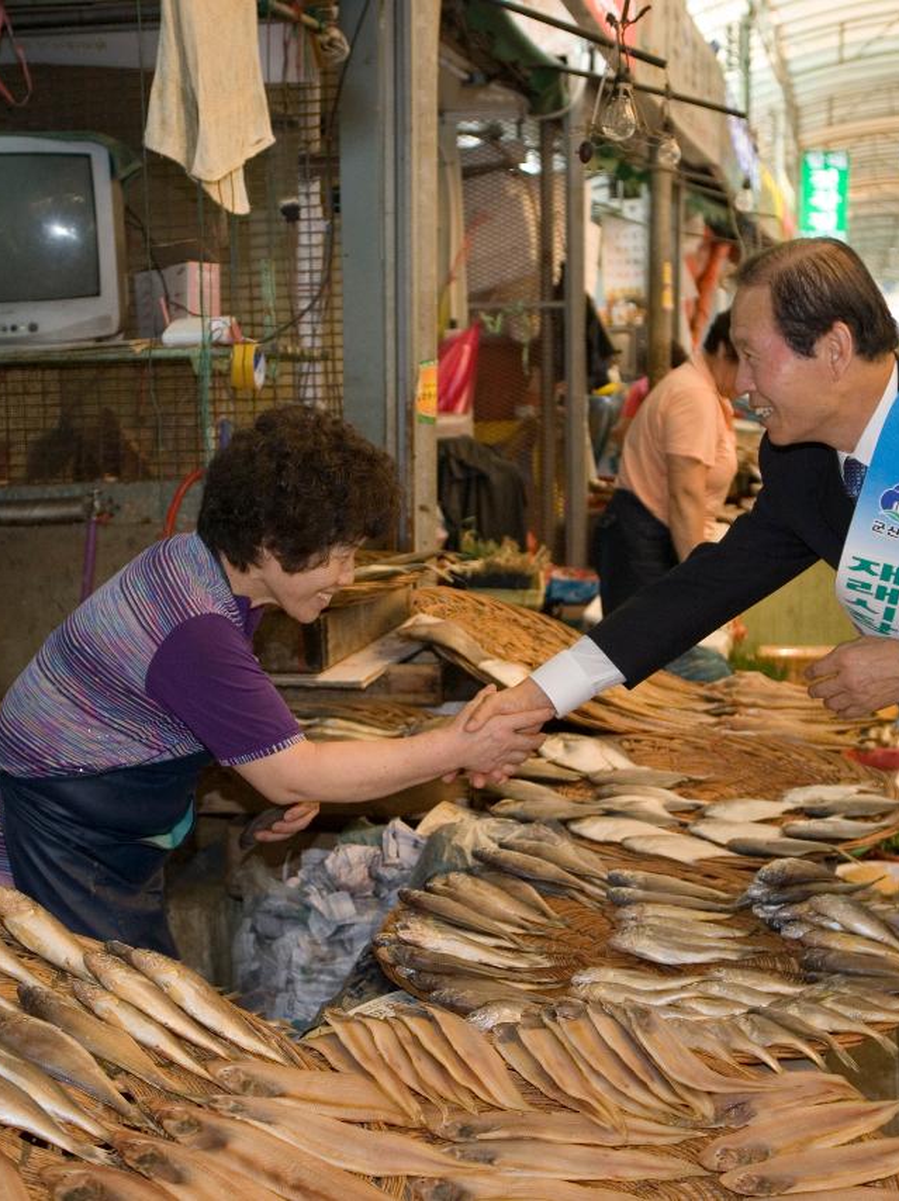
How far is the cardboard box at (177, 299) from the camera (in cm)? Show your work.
Opposite edges: (133, 299), (221, 299)
Physical size ~ 34.7 cm
Apparent size = 221 - 133 = 88 px
Focal length ~ 1380 px
Distance = focal length * physical size / apparent size = 1380 * 34.7 / 88 = 544.2 cm
